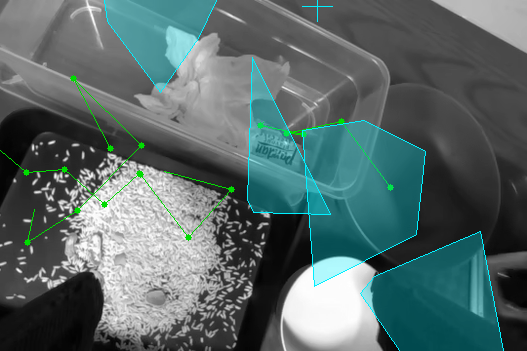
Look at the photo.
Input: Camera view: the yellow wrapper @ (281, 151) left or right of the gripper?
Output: Right.
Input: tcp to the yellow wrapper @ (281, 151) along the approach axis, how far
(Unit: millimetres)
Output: 241 millimetres.
